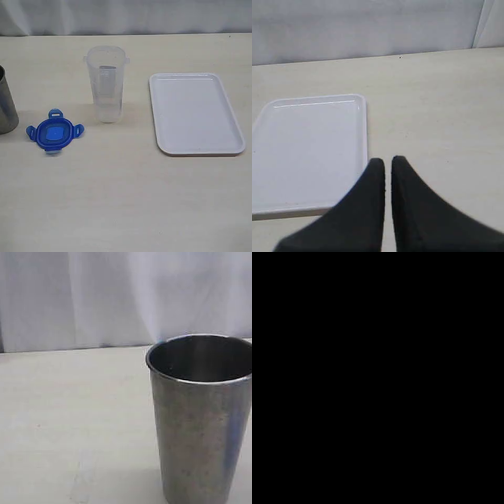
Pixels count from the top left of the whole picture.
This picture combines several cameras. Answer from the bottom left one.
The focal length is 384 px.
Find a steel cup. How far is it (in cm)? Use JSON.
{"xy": [205, 424], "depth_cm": 28.3}
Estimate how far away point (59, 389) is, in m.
0.57
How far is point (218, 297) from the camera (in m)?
0.62
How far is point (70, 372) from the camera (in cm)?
60.9
